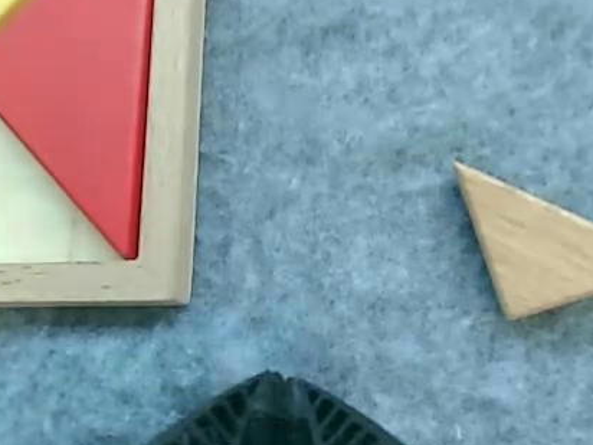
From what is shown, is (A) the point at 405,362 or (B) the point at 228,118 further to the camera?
(B) the point at 228,118

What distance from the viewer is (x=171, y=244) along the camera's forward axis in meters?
0.14

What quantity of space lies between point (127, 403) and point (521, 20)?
0.12 m

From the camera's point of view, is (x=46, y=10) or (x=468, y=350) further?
(x=46, y=10)

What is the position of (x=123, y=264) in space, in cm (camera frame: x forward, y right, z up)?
(14.6, -3.9, -0.9)

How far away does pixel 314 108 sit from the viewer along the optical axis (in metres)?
0.15

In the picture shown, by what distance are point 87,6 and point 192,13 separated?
1.04 inches

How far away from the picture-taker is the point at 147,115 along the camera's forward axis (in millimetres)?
154

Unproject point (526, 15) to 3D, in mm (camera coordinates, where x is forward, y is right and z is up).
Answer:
(145, 51, 45)

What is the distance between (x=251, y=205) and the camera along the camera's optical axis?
14.9 cm

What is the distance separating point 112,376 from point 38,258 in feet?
0.11

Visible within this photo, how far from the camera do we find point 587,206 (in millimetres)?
132

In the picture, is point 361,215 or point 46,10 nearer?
point 361,215

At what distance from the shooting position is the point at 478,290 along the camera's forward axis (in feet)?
0.44

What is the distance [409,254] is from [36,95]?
96 mm

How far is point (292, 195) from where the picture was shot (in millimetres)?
147

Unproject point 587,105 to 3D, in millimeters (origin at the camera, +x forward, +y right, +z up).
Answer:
(136, 61, 24)

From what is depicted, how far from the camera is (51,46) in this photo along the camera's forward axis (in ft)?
0.53

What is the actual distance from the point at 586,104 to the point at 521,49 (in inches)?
0.73

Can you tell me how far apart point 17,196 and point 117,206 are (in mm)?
31

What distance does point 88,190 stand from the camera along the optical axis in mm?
151
